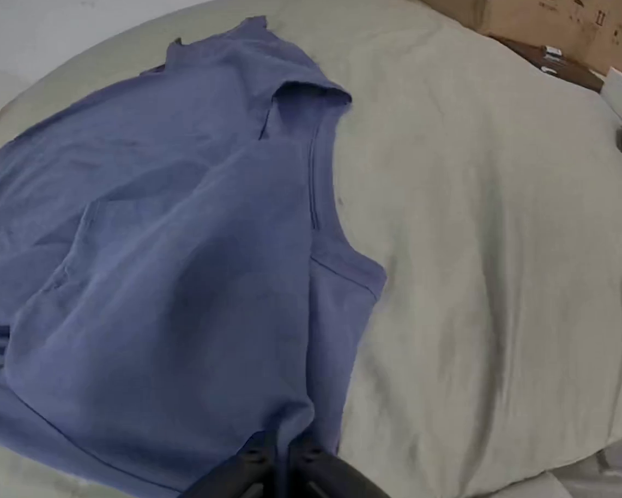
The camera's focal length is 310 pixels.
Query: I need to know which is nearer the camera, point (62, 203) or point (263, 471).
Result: point (263, 471)
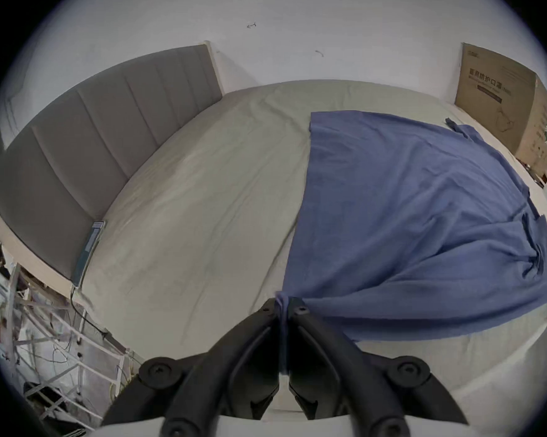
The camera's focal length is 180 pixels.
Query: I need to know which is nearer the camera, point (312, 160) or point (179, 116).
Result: point (312, 160)
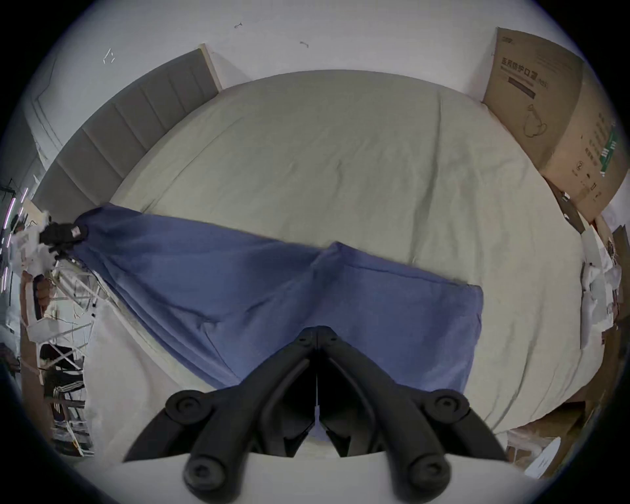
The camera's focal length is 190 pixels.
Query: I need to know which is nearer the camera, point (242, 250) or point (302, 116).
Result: point (242, 250)
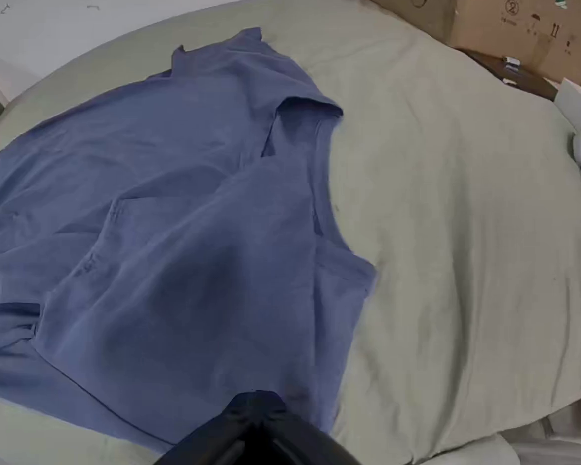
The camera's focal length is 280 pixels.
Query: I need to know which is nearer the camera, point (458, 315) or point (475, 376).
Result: point (475, 376)
